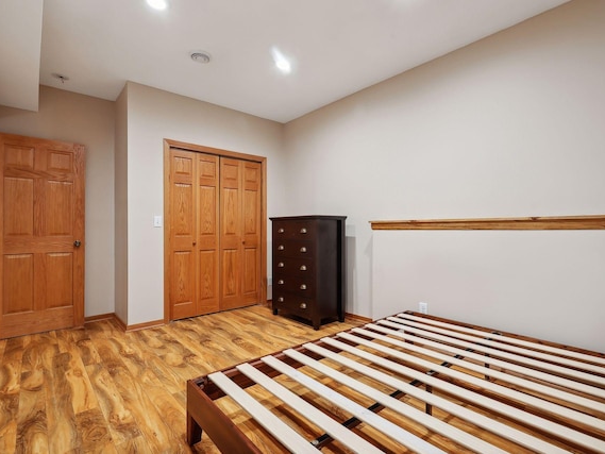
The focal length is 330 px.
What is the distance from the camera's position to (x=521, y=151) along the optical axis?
2160mm

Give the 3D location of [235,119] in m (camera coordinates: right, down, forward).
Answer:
(-0.77, -1.24, 3.81)

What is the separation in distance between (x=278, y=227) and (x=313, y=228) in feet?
1.91

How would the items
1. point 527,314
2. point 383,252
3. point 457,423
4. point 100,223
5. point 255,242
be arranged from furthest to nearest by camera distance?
point 255,242 → point 100,223 → point 383,252 → point 527,314 → point 457,423

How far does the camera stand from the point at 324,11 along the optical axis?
2.09 metres

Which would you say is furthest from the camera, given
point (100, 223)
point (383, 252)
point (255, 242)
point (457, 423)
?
point (255, 242)

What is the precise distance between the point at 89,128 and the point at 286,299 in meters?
2.64

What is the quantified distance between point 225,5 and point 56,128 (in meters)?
2.25

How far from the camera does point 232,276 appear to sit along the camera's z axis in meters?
3.82

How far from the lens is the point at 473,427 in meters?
1.49

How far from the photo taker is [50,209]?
10.2ft

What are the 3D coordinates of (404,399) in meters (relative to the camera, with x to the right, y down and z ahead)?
(0.56, 0.94, 1.79)

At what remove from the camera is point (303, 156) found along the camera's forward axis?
397 centimetres

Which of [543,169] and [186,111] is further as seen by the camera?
[186,111]

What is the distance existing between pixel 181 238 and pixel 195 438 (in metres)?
2.27

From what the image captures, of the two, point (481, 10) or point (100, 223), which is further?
point (100, 223)

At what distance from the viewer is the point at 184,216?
344cm

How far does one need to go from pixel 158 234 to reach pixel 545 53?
339 centimetres

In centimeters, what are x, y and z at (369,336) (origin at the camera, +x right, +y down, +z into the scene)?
(42, 68, 202)

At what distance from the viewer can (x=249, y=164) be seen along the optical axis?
3.97 meters

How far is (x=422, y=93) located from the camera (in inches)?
108

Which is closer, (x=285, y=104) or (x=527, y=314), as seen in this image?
(x=527, y=314)

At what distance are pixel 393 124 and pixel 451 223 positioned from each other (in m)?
1.12
